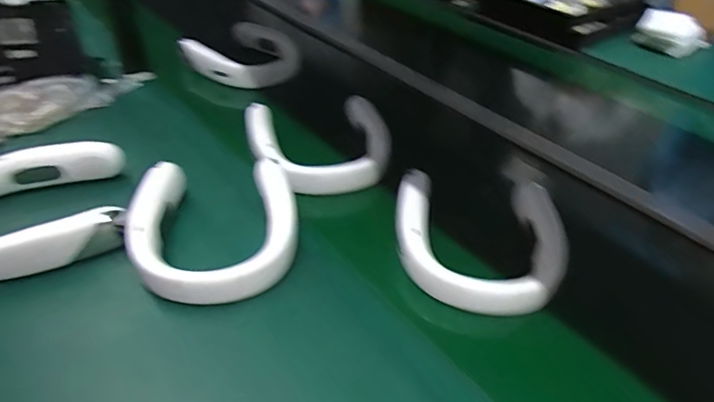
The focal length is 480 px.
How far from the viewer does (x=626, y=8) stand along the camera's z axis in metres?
1.26

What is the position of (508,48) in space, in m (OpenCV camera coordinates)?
(0.488, -0.490, 1.535)

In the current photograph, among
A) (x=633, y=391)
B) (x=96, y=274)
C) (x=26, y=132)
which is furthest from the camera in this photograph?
(x=26, y=132)

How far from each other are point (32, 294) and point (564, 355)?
22.33 inches

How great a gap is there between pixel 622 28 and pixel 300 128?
0.91 meters

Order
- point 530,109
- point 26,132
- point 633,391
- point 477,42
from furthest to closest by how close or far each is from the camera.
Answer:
point 530,109, point 477,42, point 26,132, point 633,391

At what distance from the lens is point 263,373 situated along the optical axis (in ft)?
1.67

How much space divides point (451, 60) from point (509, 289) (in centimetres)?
129.1

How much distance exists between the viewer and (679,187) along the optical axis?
140.7 cm

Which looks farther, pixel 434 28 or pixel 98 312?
pixel 434 28

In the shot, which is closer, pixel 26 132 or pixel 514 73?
pixel 26 132

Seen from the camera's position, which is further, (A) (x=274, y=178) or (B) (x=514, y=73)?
(B) (x=514, y=73)

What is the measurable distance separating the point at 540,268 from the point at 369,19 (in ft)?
4.02

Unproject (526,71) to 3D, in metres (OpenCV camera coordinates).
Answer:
(0.571, -0.436, 1.610)

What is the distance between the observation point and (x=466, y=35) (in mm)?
1514

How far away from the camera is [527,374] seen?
20.13 inches

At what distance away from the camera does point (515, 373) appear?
1.688ft

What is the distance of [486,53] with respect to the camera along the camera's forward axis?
5.210 ft

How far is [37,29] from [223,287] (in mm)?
591

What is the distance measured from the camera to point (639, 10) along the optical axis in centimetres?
125.1

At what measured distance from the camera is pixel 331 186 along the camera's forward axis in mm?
673

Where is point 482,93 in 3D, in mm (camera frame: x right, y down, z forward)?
(467, -400, 1768)

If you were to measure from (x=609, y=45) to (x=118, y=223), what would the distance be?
3.716 ft
